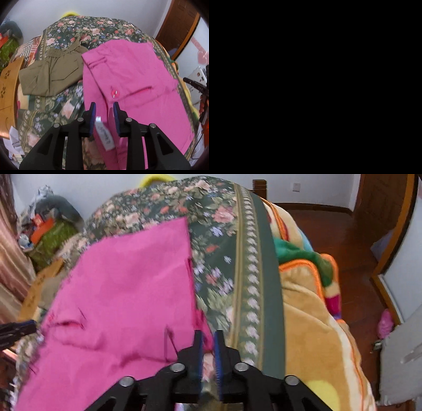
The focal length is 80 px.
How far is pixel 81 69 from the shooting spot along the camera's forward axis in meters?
0.245

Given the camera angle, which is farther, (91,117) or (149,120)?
(149,120)

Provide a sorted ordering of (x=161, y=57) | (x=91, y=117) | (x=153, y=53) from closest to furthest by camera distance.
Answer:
(x=91, y=117)
(x=153, y=53)
(x=161, y=57)

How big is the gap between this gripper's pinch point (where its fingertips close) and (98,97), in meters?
0.026

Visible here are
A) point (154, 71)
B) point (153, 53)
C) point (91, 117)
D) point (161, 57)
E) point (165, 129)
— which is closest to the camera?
point (91, 117)

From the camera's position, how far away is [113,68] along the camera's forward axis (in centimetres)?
19.3

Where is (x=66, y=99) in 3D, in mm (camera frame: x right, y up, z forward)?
(-118, -48, 223)

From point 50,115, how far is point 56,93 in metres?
0.075

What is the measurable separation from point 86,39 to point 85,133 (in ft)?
1.364

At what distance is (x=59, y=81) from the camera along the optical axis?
24.5cm

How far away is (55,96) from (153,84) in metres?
0.304

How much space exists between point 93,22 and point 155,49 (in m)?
0.424

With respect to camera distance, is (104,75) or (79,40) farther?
(79,40)

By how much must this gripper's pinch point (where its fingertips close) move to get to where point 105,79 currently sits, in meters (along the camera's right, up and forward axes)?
(0.002, 0.045, 0.043)

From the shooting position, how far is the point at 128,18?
1129 mm

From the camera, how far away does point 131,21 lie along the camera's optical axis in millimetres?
1194

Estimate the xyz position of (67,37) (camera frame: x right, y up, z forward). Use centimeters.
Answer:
(-19.6, 25.0, 34.2)

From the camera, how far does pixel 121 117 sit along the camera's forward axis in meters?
0.083

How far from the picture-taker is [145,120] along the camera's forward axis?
0.151 meters

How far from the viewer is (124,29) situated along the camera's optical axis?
15.69 inches

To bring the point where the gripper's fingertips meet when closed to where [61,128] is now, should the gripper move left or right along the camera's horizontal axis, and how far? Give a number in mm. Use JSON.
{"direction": "left", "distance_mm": 44}

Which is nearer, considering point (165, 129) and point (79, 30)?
point (165, 129)

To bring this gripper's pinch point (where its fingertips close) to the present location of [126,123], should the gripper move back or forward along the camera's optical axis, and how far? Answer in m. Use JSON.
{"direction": "back", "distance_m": 0.058}

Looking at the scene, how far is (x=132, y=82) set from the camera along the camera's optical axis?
184 millimetres

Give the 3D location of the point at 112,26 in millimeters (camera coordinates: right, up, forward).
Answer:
(48, 364, 416)

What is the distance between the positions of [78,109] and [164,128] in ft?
0.723

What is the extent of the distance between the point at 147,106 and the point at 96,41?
0.949 ft
